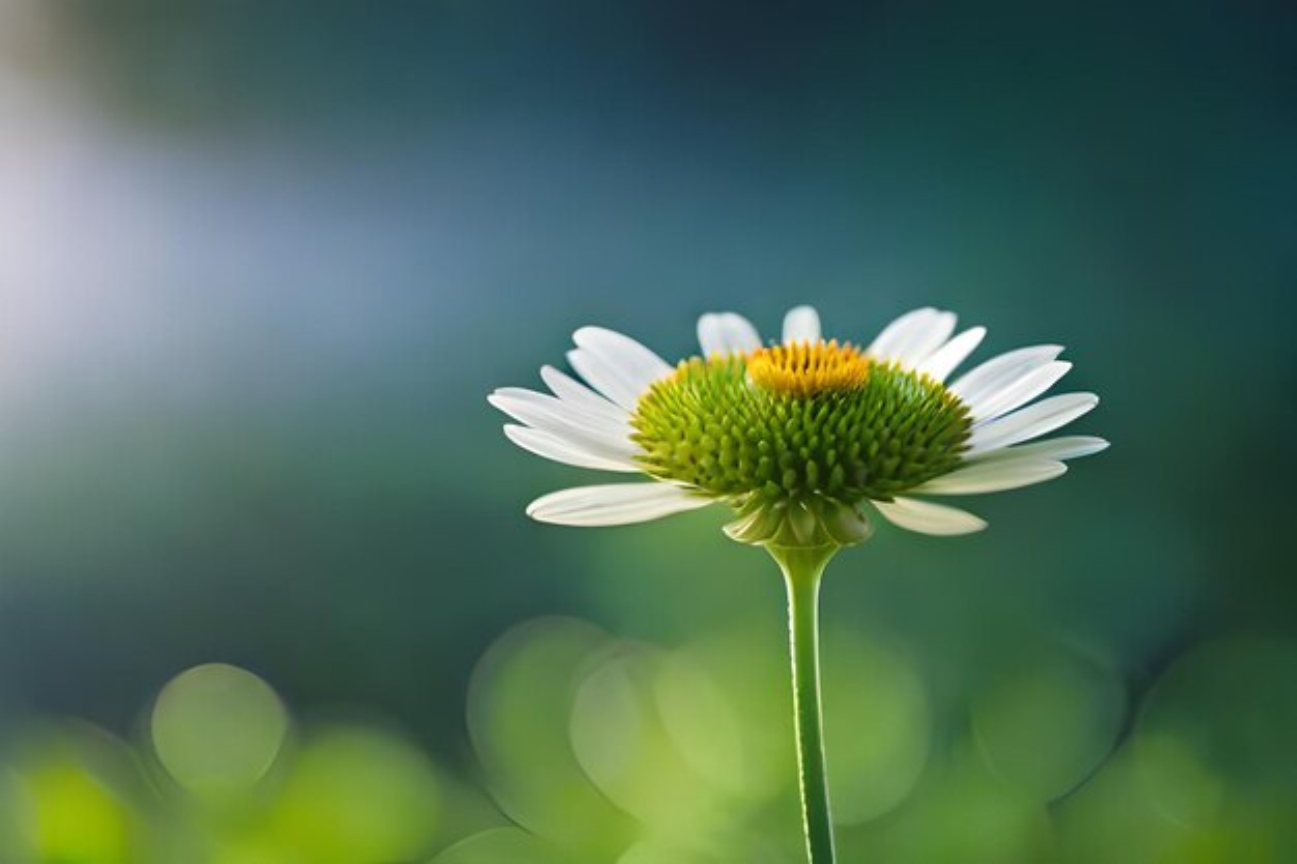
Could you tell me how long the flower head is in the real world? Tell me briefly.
It measures roughly 5 cm.

